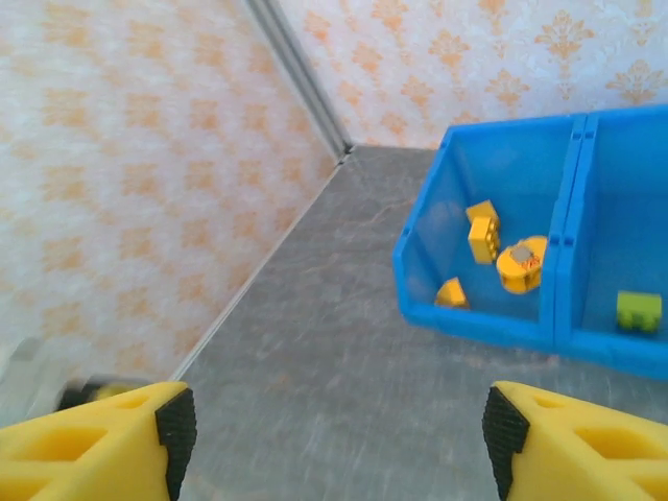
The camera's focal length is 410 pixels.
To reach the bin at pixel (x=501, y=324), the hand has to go right.
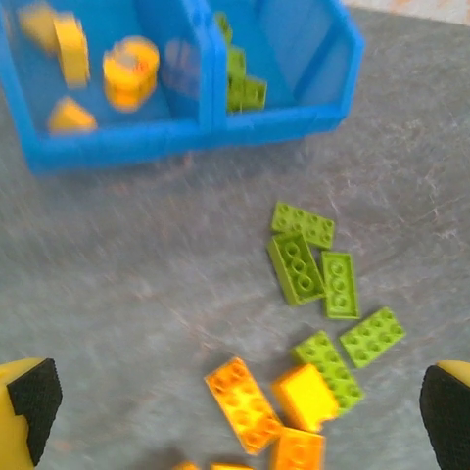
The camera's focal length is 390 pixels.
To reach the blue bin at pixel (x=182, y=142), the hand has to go left.
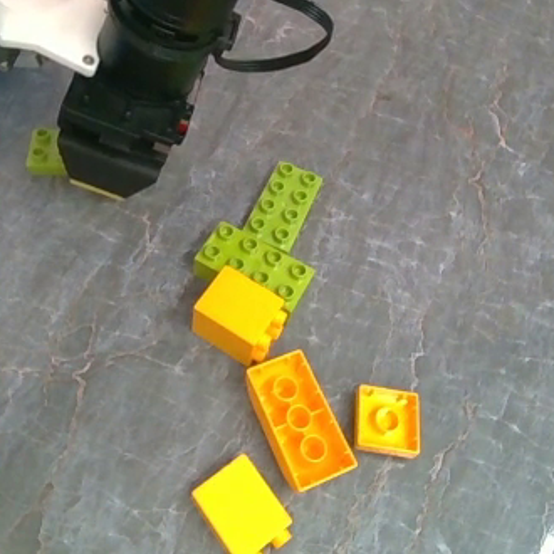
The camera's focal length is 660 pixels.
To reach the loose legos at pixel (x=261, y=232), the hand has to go right.
